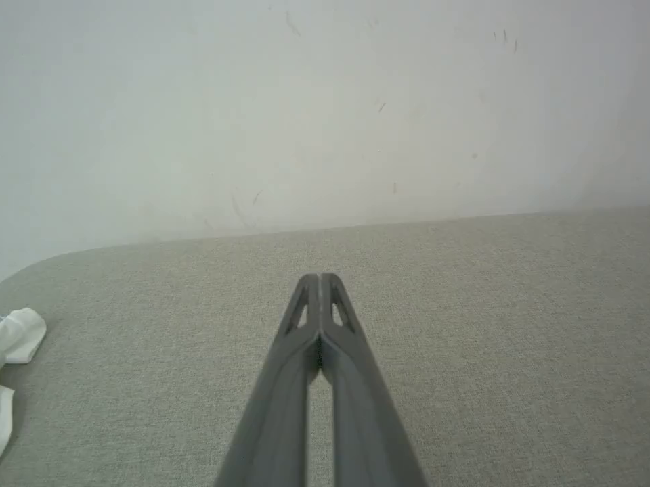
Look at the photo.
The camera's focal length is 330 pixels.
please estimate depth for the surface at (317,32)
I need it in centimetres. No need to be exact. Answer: 41 cm
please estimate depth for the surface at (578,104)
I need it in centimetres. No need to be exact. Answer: 48 cm
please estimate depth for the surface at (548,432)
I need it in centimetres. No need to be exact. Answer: 20 cm
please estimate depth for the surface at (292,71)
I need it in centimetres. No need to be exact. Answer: 44 cm
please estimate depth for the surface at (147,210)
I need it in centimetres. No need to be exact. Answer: 56 cm
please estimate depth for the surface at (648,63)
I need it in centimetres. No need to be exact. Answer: 45 cm
